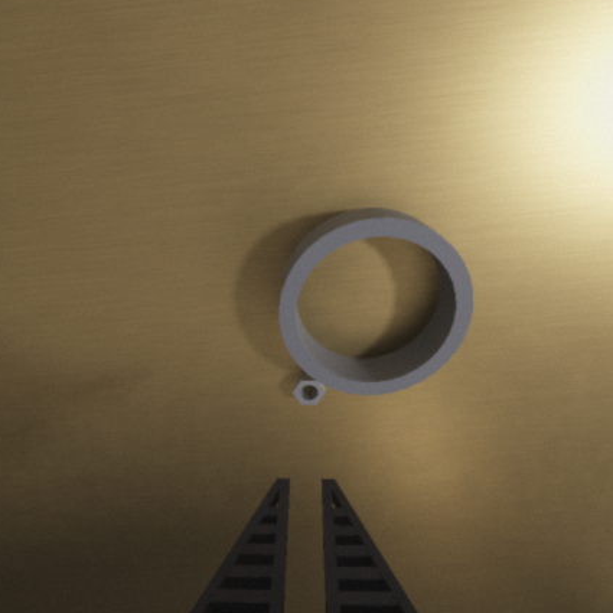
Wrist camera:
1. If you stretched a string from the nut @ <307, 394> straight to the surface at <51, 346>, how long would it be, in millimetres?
Around 146 millimetres, point to point.
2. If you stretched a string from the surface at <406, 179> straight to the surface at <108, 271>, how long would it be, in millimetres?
Around 154 millimetres, point to point.
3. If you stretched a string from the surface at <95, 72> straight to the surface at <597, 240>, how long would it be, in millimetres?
Around 246 millimetres, point to point.
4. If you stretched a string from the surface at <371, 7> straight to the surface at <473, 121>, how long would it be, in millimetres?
Around 64 millimetres, point to point.
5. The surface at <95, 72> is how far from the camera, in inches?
It's about 6.8 inches away.
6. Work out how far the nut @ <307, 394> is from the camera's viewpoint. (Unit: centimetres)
Roughly 23.7 centimetres from the viewpoint.
